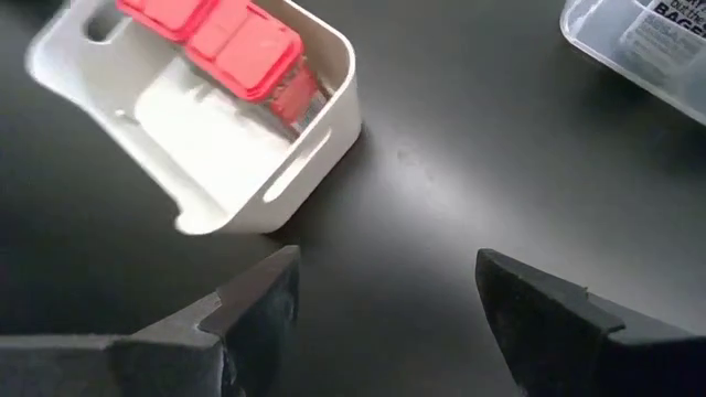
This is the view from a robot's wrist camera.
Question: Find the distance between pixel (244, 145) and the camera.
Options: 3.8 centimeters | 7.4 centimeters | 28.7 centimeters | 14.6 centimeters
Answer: 28.7 centimeters

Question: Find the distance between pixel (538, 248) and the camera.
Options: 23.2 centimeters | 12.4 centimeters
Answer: 23.2 centimeters

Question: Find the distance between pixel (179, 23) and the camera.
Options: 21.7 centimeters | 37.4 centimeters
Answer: 21.7 centimeters

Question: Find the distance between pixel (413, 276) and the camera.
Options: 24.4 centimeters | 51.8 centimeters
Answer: 24.4 centimeters

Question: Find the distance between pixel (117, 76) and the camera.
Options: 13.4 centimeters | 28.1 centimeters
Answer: 28.1 centimeters

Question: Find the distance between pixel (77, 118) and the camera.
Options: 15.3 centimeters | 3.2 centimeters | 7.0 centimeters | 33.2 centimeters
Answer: 33.2 centimeters

